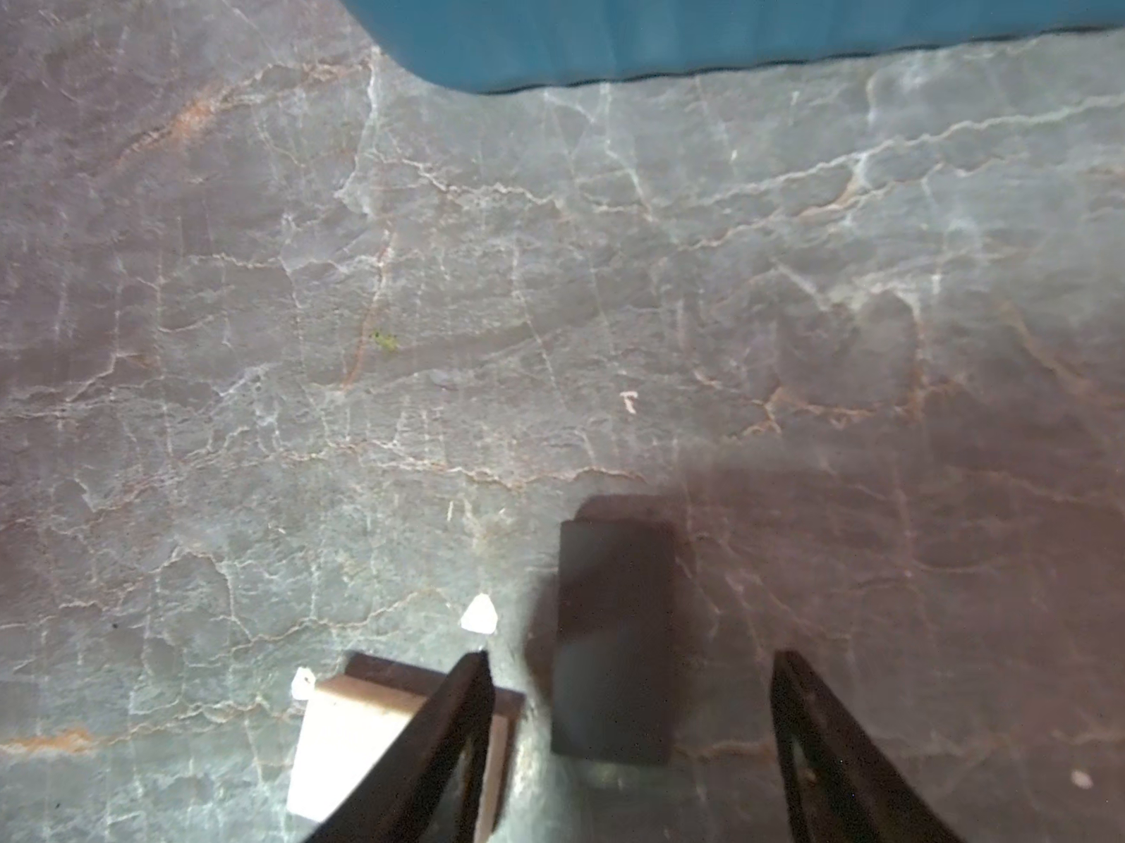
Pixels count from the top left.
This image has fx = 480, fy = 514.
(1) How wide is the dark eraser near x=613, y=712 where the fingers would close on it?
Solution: 2.4 cm
